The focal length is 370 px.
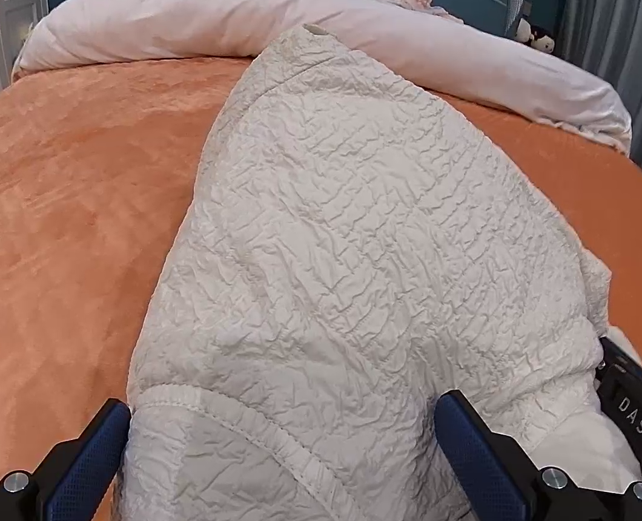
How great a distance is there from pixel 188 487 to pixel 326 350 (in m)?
0.054

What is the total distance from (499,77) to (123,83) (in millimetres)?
758

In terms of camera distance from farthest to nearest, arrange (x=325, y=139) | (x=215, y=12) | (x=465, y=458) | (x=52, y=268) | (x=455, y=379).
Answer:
(x=215, y=12), (x=52, y=268), (x=325, y=139), (x=455, y=379), (x=465, y=458)

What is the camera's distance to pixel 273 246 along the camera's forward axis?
0.399 feet

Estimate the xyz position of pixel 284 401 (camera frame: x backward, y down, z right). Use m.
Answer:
(-0.096, 0.038, -0.009)

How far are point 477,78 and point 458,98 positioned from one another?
0.065 meters

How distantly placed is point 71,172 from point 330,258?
1.105 feet

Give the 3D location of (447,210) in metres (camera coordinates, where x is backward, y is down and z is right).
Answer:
(-0.143, -0.021, 0.050)

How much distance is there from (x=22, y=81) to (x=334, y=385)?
1.022 metres

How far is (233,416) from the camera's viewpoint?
0.090m

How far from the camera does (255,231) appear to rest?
0.125m

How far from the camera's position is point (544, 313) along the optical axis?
0.132 meters

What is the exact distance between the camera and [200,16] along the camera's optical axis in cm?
63.8

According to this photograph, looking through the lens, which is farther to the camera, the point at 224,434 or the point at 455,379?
the point at 455,379

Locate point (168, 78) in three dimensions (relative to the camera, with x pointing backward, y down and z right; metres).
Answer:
(-0.575, -0.333, -0.260)

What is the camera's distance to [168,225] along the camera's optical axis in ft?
0.881

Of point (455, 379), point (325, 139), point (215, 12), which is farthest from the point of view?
point (215, 12)

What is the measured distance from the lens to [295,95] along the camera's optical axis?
166 mm

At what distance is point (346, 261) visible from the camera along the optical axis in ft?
0.402

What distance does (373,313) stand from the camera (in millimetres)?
116

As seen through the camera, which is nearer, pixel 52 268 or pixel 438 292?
pixel 438 292

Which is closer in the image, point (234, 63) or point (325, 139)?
point (325, 139)

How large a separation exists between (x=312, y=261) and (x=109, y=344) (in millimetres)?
141
